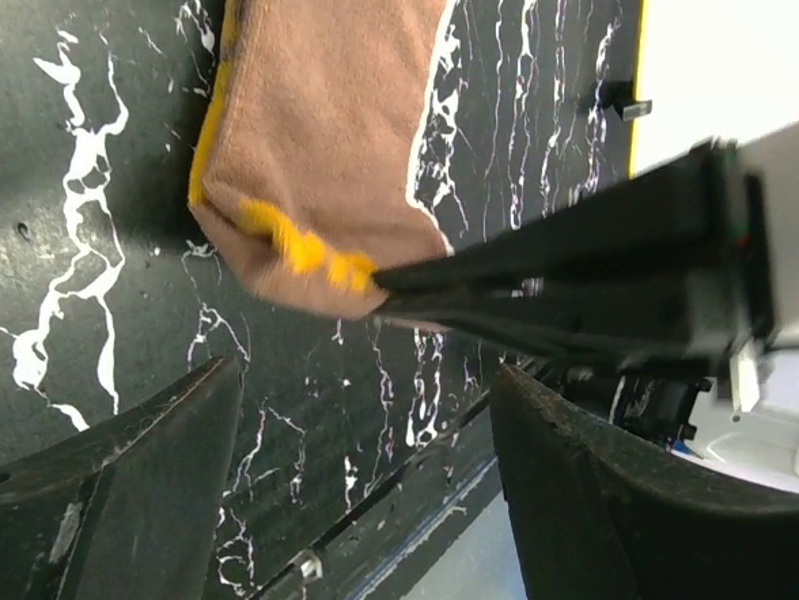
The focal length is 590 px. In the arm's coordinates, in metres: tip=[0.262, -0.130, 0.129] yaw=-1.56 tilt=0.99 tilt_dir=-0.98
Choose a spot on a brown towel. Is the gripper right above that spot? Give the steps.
Brown towel: at (309, 94)
Spot straight below the gripper: (120, 267)
Offset right in the image ≈ 0.084 m
Offset up in the image ≈ 0.055 m
Image right, in the arm's axes = (cos(yaw), sin(yaw)) = (cos(-1.56), sin(-1.56)) = (0.011, -1.000)
Image up, in the arm's axes = (-sin(yaw), cos(yaw)) = (1.000, 0.011)
Move = offset right × image right + offset up × image up = 0.084 × (0.011, -1.000) + 0.055 × (1.000, 0.011) = (0.056, -0.083) m
Goal = tip + move = (0.262, -0.130) + (0.056, -0.083) = (0.318, -0.213) m
Distance to move = √(0.056² + (-0.083)²) = 0.100 m
Lined up (within 0.02 m)? 0.100 ≥ 0.02, so no
